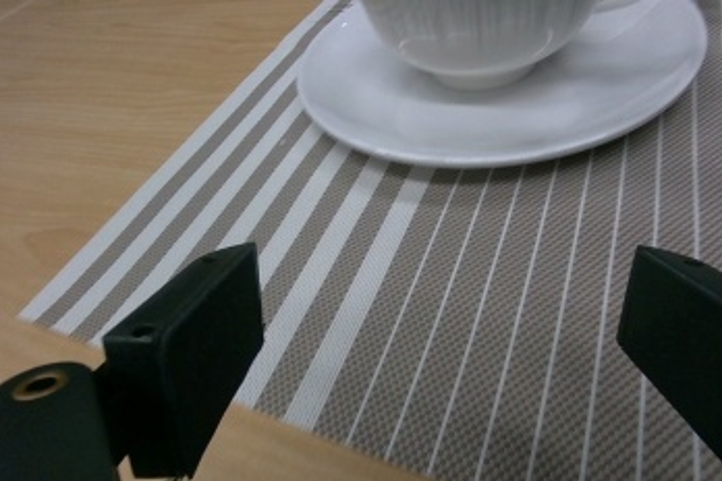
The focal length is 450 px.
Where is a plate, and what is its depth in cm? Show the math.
Pixel: (602, 88)
Endpoints: (297, 89), (689, 81)
Size in the image = √((689 − 297)² + (89 − 81)²) = 392 px
True size ≈ 17.9 cm
Distance from the camera = focal length × true size ÷ size in the image = 450 × 17.9 ÷ 392 = 20.5 cm
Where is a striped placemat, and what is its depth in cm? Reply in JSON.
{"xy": [442, 359], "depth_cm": 14.5}
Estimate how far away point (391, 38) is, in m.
0.202
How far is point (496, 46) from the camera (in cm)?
18.4
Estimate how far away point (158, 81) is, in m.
0.315
